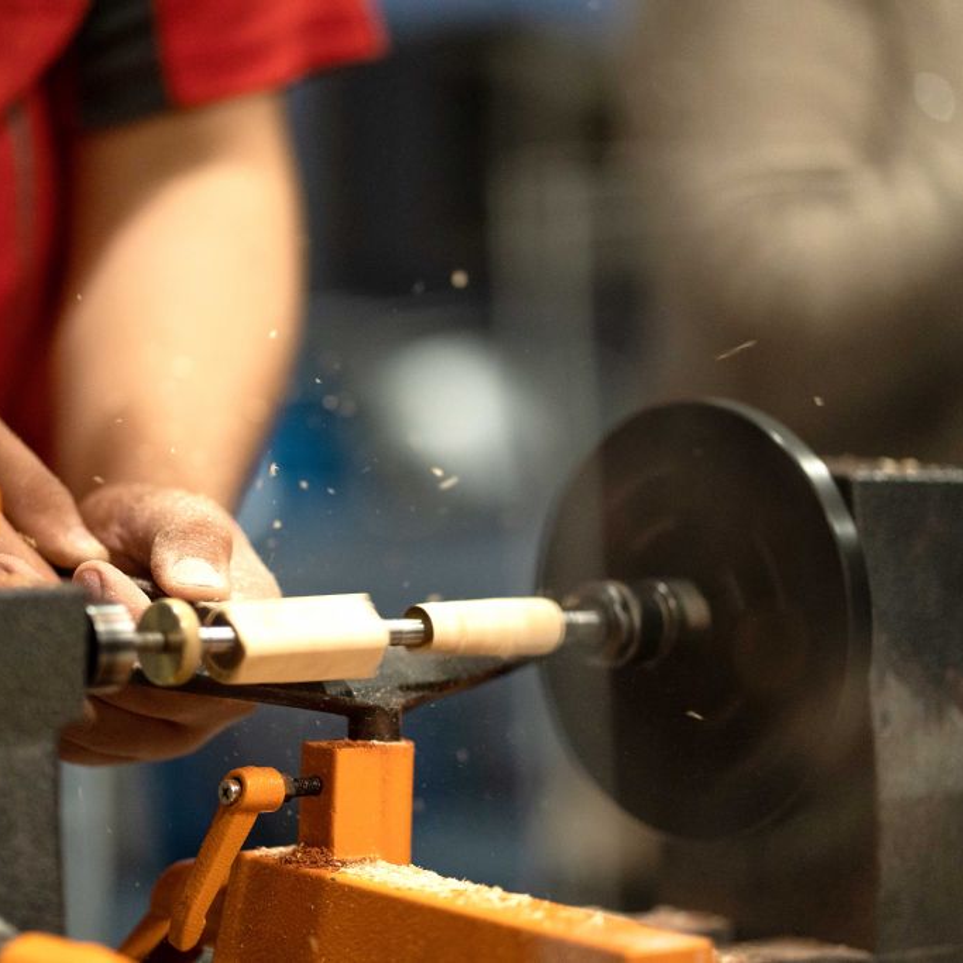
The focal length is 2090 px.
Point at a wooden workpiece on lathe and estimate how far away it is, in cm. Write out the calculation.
Pixel: (299, 640)
Edges: (206, 656), (388, 635)
Span in pixels = √((388 - 206)² + (656 - 635)²) = 183 px
True span ≈ 6.8 cm
Distance = focal length × true span / span in pixels = 2090 × 6.8 / 183 = 77.7 cm
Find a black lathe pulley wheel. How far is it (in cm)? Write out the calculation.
Pixel: (755, 640)
Edges: (708, 402), (721, 835)
Span in pixels = √((721 - 708)² + (835 - 402)²) = 433 px
True span ≈ 19.3 cm
Distance = focal length × true span / span in pixels = 2090 × 19.3 / 433 = 93.2 cm
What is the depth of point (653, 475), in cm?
97.5
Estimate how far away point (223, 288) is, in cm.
118.8
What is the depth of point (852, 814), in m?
0.883
